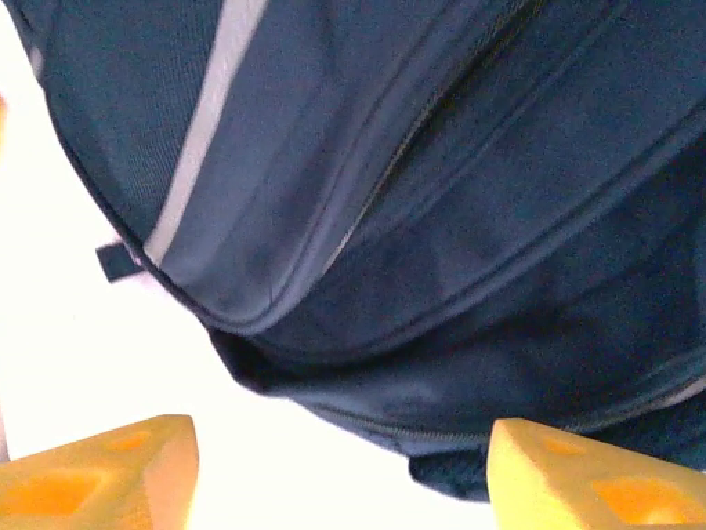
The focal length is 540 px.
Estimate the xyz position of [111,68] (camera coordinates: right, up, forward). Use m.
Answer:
(-0.092, 0.075, 0.200)

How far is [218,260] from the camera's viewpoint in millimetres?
186

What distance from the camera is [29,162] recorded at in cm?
45.5

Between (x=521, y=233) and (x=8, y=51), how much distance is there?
19.01 inches

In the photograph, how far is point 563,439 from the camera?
0.083 m

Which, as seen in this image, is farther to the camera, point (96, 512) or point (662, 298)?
point (662, 298)

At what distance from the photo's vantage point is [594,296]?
5.54 inches

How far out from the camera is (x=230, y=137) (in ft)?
0.537

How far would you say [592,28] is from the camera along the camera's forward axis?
117 millimetres

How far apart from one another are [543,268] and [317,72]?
78 millimetres

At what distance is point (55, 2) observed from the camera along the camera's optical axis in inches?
8.52

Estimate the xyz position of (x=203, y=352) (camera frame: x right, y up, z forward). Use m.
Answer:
(-0.097, -0.057, 0.350)

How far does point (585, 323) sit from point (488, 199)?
4.1 centimetres

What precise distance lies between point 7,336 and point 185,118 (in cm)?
49.9

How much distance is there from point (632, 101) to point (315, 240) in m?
0.088

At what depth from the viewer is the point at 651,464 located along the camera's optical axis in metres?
0.075

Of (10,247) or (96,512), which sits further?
(10,247)

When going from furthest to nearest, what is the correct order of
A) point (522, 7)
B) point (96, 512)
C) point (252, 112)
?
1. point (252, 112)
2. point (522, 7)
3. point (96, 512)

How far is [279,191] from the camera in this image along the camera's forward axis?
16.0cm

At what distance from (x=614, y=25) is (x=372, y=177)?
65 millimetres

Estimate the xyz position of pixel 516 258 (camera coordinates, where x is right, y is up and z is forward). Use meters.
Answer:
(0.043, 0.002, 0.144)

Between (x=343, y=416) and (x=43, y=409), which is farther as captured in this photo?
(x=43, y=409)

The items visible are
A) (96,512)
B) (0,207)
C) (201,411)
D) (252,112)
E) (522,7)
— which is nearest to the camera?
(96,512)
